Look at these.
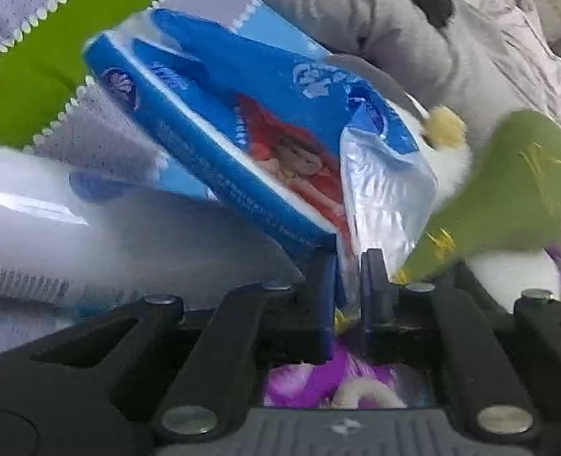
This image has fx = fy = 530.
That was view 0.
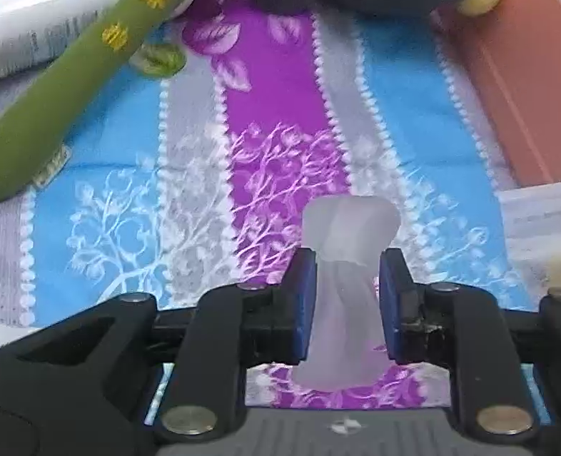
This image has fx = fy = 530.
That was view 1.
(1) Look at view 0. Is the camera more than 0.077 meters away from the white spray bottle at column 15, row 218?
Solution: yep
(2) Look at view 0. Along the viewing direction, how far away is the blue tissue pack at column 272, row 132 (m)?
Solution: Maybe 0.174 meters.
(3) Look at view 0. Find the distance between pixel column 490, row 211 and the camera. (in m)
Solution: I'd say 0.301 meters.
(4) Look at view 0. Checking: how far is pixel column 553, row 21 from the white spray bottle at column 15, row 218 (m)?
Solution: About 2.027 meters.
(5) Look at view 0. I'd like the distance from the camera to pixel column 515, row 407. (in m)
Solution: Close to 0.064 meters.
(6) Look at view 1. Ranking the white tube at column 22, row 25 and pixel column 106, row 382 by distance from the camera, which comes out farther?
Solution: The white tube at column 22, row 25 is more distant.
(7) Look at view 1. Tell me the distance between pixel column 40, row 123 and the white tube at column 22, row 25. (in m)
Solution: 0.076 meters or so.
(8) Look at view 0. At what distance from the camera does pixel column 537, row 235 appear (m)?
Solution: 0.328 meters.
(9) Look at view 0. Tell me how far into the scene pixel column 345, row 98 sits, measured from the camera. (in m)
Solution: It's roughly 0.172 meters from the lens.
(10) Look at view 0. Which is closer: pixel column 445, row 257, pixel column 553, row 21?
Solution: The closer one is pixel column 445, row 257.
